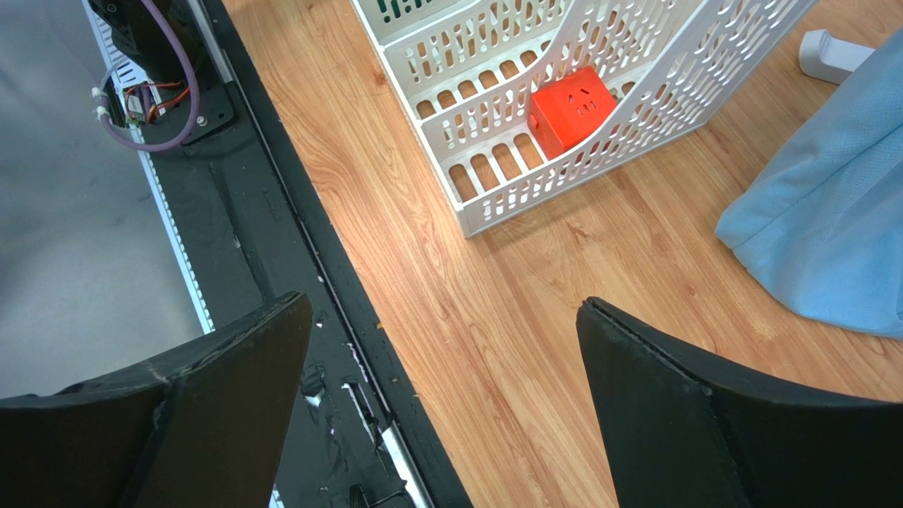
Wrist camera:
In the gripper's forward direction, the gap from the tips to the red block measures 26.1 centimeters.
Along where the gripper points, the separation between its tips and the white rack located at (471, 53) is 37.3 centimeters.
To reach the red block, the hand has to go right.
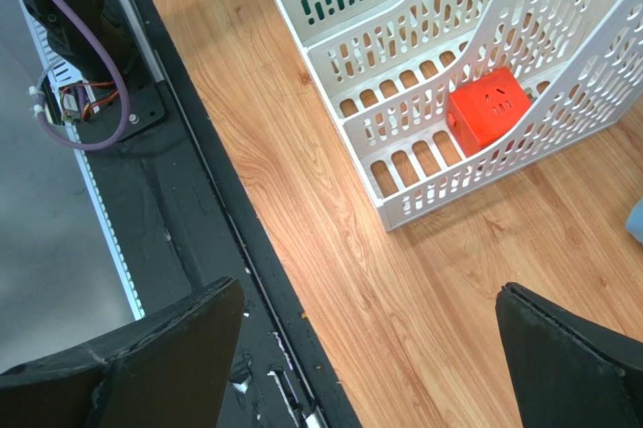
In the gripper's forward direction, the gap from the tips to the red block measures 25.6 centimeters.
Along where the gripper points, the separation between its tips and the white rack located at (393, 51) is 36.6 centimeters.
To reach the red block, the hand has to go right.
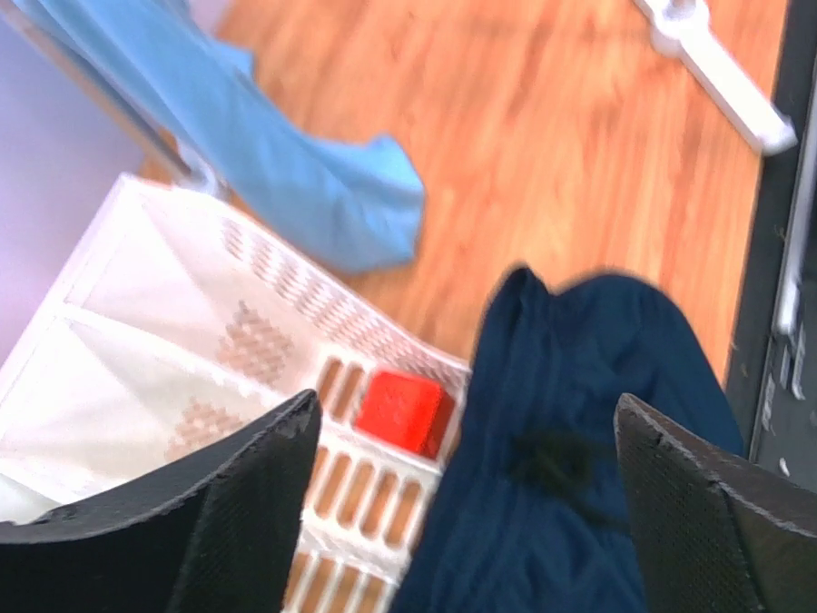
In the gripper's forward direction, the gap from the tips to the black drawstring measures 10.9 centimeters.
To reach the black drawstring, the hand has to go right.
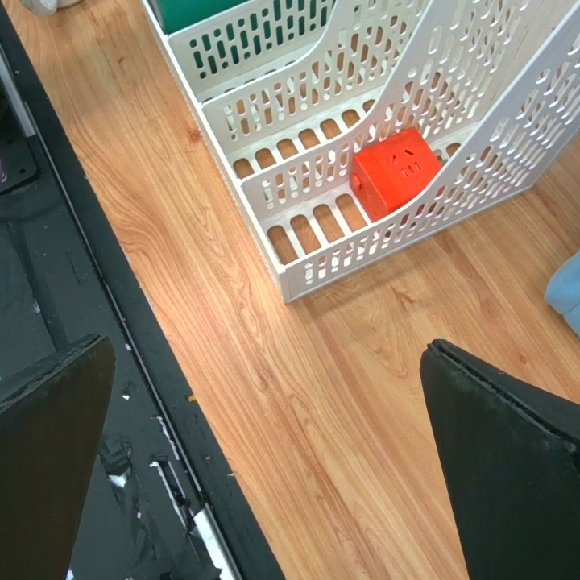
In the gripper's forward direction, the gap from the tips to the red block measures 27.0 centimeters.
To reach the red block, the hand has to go right.
